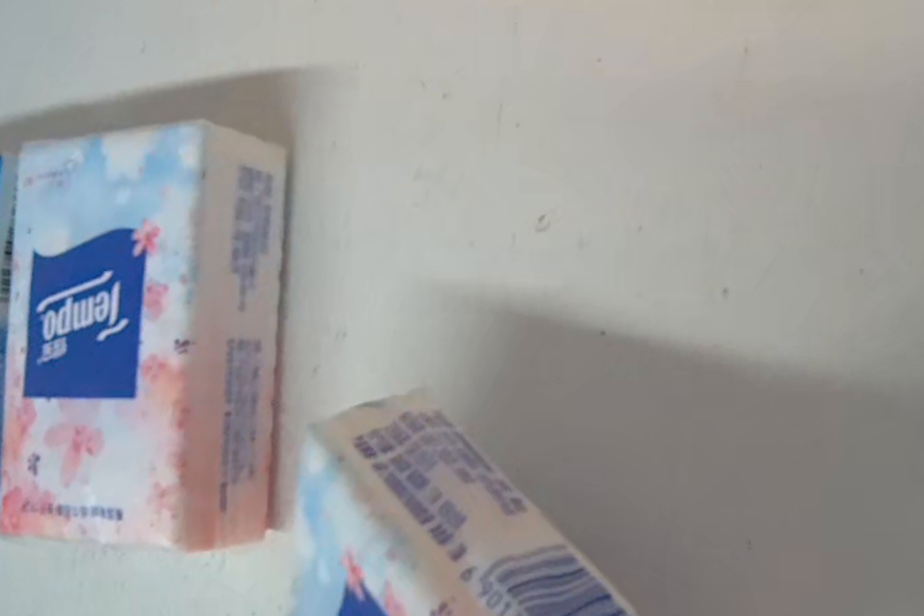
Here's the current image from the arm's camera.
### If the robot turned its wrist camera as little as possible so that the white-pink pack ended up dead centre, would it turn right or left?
left

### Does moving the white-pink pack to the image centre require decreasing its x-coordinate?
no

